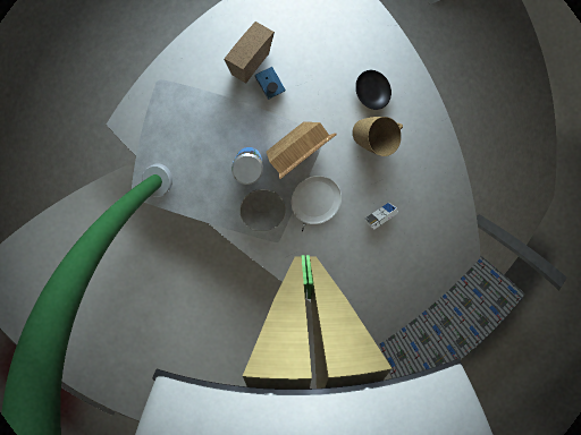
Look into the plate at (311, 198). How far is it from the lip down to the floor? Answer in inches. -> 0.4
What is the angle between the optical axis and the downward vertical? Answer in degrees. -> 27
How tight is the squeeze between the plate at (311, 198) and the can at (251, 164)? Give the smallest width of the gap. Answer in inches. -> 4.4
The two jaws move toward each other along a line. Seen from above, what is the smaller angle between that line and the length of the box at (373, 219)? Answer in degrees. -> 32
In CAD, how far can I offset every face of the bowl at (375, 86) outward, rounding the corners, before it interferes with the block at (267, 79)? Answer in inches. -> 7.1
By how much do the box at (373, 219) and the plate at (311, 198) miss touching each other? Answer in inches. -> 4.3
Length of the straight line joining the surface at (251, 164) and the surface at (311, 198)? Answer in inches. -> 9.3
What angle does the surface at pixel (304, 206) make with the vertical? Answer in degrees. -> 88
